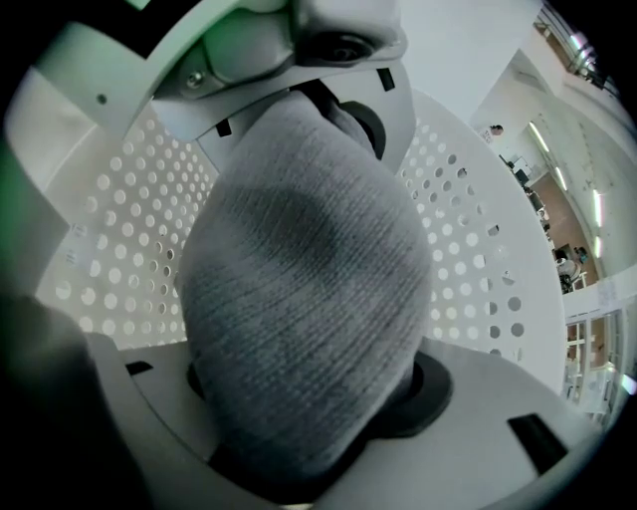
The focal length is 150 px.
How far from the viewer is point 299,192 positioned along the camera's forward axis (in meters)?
0.065

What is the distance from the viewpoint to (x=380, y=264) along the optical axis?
6.1 cm

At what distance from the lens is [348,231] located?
63 mm
